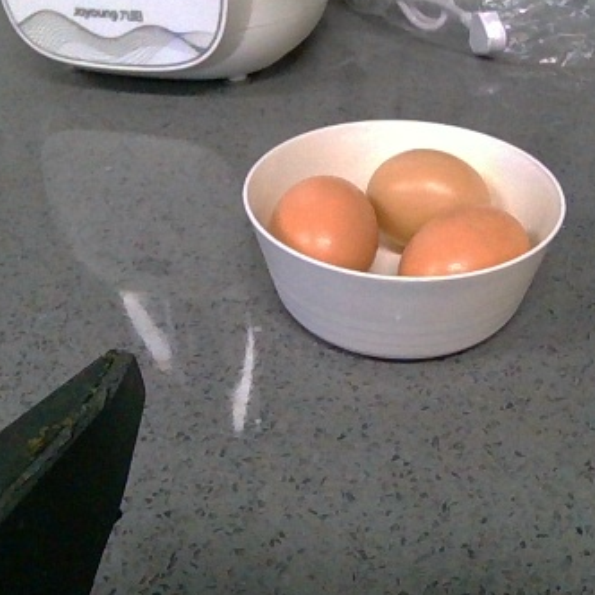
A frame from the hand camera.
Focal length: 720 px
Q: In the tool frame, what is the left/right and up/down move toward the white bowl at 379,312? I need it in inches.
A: left by 0.1 in / down by 2.8 in
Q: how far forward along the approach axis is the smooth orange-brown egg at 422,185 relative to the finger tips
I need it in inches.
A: 6.8 in
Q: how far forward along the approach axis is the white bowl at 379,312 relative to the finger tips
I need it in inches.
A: 4.2 in
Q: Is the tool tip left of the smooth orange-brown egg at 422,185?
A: yes
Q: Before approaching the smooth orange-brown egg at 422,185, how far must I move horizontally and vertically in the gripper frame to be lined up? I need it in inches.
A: right by 0.6 in / down by 2.4 in
